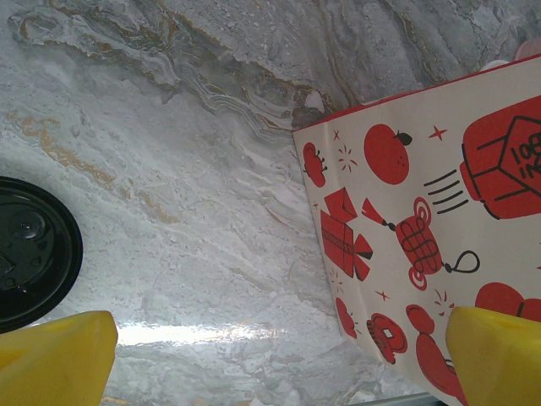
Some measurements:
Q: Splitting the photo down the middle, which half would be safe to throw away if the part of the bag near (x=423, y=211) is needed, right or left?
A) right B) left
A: B
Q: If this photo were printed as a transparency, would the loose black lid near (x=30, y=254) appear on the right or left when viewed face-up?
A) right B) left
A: B
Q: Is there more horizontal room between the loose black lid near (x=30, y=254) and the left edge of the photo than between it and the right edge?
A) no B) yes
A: A
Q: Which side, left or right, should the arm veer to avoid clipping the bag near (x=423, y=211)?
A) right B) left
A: B
